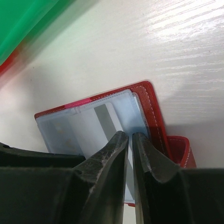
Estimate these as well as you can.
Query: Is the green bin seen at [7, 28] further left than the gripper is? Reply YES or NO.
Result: YES.
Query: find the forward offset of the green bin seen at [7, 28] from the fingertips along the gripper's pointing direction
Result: 0.058 meters from the fingertips.
